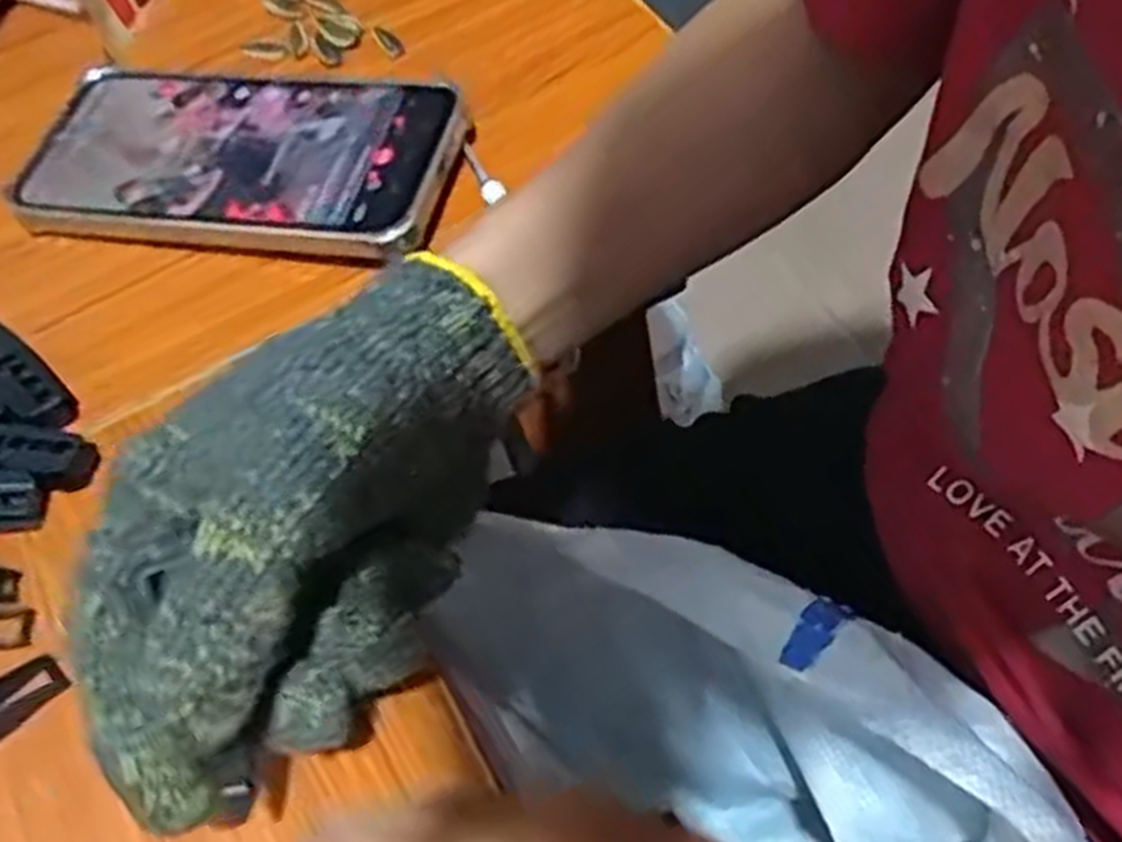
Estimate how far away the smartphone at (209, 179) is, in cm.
39.9
